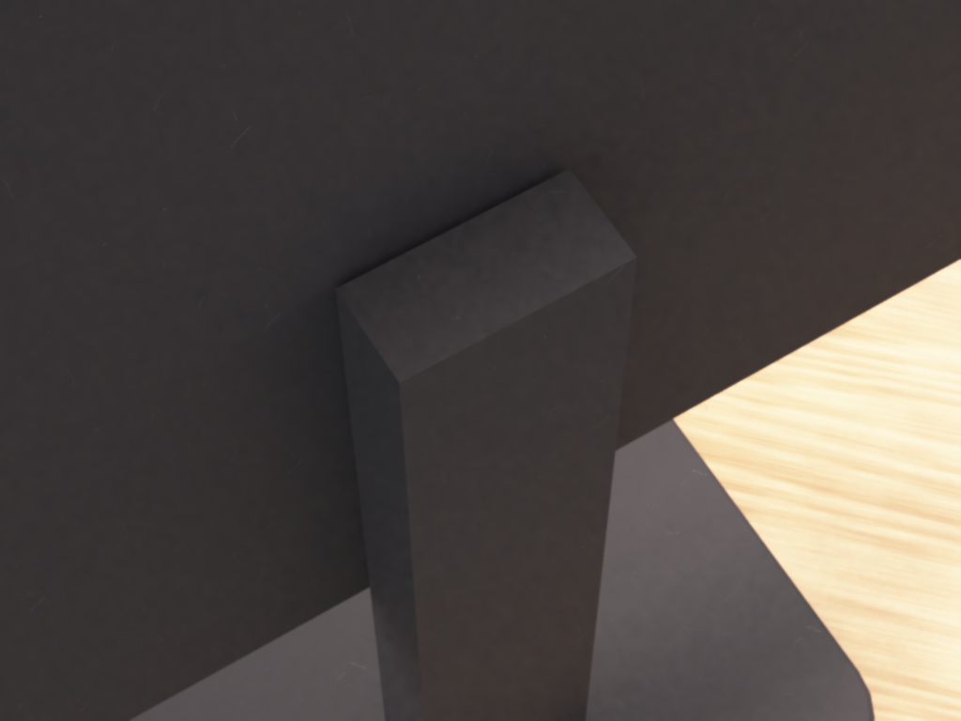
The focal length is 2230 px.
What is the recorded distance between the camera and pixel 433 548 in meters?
0.505

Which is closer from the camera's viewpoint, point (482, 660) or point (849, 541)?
point (482, 660)

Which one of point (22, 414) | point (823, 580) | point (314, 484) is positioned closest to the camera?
point (22, 414)

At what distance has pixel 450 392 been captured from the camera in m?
0.446

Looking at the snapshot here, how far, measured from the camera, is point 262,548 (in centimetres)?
52.0

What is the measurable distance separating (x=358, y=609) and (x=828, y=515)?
0.513 feet

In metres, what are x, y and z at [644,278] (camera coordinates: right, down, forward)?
(0.038, -0.019, 0.519)

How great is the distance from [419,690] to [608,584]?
0.452ft

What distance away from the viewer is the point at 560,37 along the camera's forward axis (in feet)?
1.367

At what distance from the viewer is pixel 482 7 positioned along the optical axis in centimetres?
39.5

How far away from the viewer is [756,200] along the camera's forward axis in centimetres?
51.9

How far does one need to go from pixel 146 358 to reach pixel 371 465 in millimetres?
82

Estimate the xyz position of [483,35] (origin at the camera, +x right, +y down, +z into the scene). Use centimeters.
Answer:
(0.1, -5.9, 40.2)

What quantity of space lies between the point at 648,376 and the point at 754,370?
48 millimetres

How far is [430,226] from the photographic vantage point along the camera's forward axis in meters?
0.445

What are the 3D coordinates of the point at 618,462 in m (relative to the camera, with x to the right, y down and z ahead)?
(0.045, 0.033, 0.724)

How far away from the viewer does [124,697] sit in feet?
1.785

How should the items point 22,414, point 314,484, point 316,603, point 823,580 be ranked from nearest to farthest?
point 22,414
point 314,484
point 316,603
point 823,580

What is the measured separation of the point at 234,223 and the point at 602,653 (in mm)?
319

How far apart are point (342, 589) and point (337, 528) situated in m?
0.036

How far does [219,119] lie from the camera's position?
378 mm
